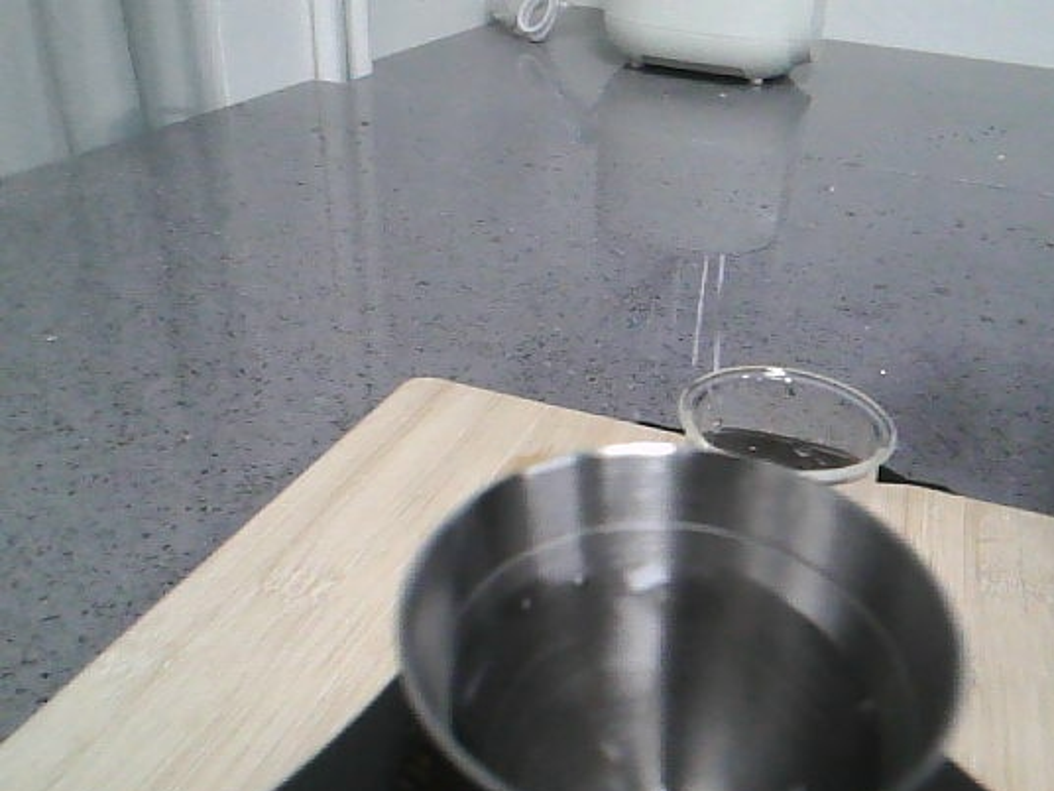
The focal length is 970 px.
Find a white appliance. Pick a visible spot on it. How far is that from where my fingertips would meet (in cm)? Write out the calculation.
Where the fingertips would meet: at (627, 708), depth ~ 11.6 cm
White appliance: at (754, 40), depth ~ 91.5 cm
Forward = object depth - fingertip depth = 91.5 - 11.6 = 79.9 cm
Right of the fingertips ~ 11.6 cm
Down from the fingertips ~ -40.1 cm
Straight-line distance = sqrt(forward**2 + right**2 + down**2) = sqrt(79.9**2 + 11.6**2 + (-40.1)**2) = 90.1 cm
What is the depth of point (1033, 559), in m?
0.290
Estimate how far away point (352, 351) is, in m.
0.398
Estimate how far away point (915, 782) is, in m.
0.081
